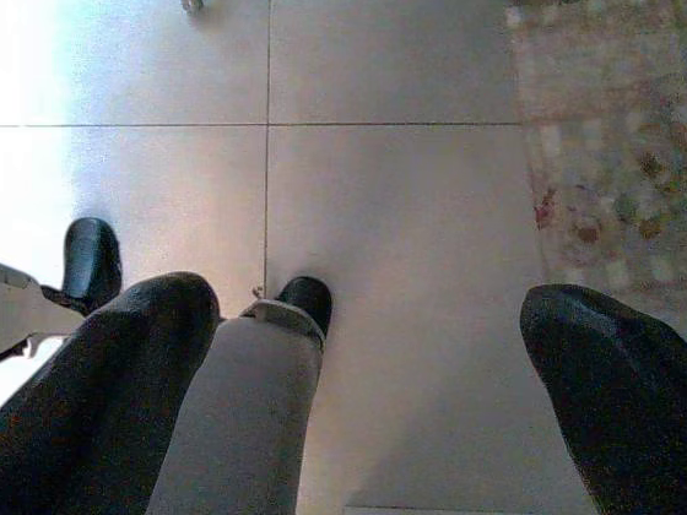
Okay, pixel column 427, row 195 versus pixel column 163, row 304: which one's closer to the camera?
pixel column 163, row 304
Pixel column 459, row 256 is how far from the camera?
~24.8 inches
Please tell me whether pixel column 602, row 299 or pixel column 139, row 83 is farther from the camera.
pixel column 139, row 83
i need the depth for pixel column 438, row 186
~24.7 inches
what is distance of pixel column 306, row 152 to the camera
~24.6 inches
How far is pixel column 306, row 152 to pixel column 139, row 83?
~9.4 inches
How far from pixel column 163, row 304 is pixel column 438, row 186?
~22.6 inches
